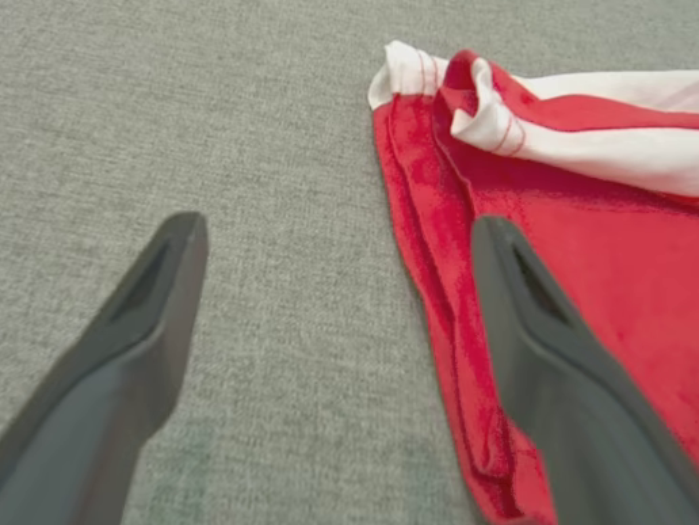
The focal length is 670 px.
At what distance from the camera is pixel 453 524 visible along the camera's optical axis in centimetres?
14.0

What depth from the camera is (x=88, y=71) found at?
0.194 metres

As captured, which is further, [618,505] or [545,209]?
[545,209]

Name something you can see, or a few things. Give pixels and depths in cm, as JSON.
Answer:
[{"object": "striped leg hem", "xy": [455, 101], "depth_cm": 18.6}]

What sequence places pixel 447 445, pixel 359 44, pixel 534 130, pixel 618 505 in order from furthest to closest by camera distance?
pixel 359 44, pixel 534 130, pixel 447 445, pixel 618 505

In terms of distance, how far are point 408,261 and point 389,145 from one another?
3.9cm

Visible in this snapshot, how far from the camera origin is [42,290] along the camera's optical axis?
149 mm

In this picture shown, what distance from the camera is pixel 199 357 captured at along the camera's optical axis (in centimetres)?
14.8

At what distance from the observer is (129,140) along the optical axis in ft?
0.591

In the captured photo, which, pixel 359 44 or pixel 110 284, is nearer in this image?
pixel 110 284

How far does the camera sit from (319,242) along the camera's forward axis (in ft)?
0.565

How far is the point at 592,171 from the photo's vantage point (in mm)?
180

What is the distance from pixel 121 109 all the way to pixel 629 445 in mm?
163

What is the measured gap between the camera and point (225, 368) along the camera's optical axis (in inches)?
5.83

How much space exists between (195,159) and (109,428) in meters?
0.120

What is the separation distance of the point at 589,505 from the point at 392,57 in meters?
0.153

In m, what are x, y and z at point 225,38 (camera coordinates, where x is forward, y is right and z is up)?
(0.216, -0.042, 0.076)

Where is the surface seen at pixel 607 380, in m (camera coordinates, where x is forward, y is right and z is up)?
(0.076, 0.029, -0.013)
